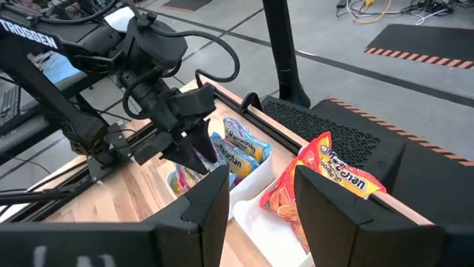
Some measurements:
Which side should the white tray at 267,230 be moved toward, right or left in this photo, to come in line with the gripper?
left

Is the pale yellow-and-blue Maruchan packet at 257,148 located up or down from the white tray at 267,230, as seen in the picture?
up

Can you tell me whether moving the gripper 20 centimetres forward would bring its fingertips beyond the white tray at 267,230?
nope

